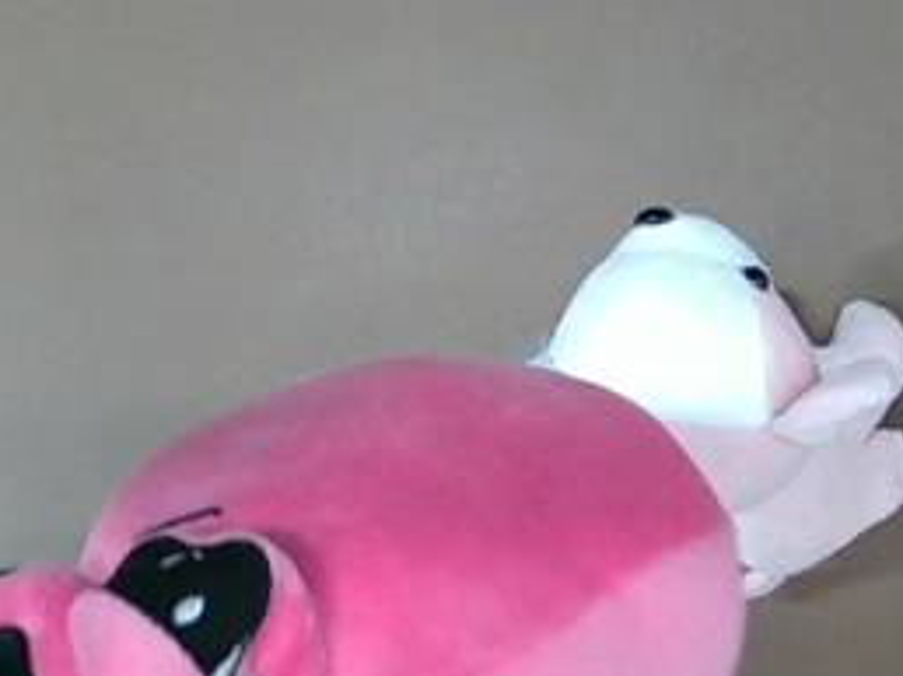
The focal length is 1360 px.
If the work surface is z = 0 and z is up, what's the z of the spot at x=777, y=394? 14.0 centimetres.
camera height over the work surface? 58.3 centimetres.
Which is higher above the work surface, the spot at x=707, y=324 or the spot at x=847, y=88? The spot at x=707, y=324.
